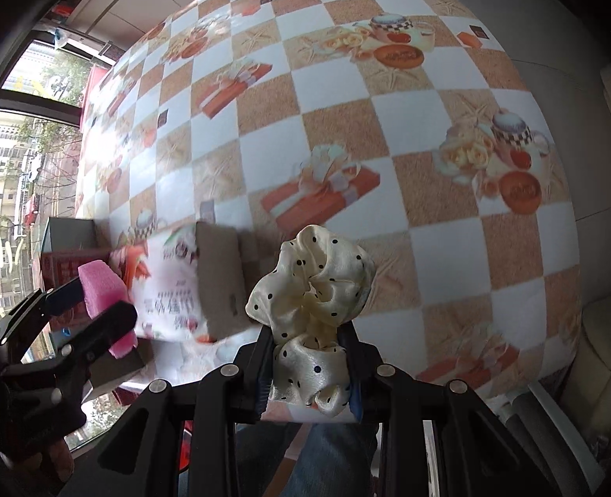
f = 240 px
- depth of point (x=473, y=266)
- About 164 millimetres.
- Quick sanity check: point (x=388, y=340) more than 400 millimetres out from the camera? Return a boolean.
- False
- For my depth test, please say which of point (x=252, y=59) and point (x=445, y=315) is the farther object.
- Point (x=252, y=59).
